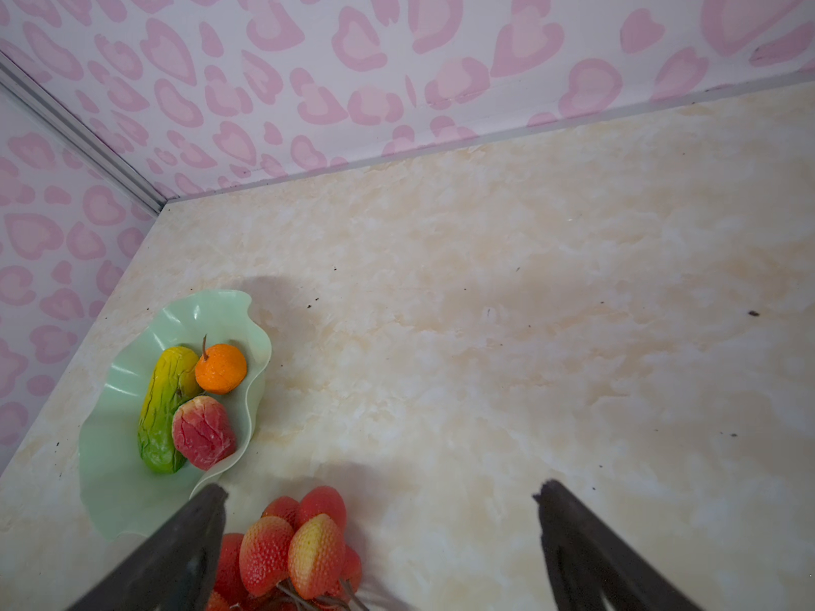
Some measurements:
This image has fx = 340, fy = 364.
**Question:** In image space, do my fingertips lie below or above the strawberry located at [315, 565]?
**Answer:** In the camera image, the fingertips are above the strawberry located at [315, 565].

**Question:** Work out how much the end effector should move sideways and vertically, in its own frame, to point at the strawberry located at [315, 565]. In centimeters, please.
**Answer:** The sideways and vertical offset from the gripper's axis to the strawberry located at [315, 565] is 3.5 centimeters to the left and 13.0 centimeters down.

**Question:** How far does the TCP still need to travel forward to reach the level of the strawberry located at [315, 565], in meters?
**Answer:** About 0.054 meters.

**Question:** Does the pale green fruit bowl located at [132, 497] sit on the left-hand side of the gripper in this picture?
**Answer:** Yes.

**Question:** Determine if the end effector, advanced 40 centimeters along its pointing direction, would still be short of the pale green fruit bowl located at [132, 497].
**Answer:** No.

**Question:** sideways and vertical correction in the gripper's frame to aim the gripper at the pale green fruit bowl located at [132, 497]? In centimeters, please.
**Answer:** It's 22.9 centimeters to the left and 20.9 centimeters down in the gripper's frame.

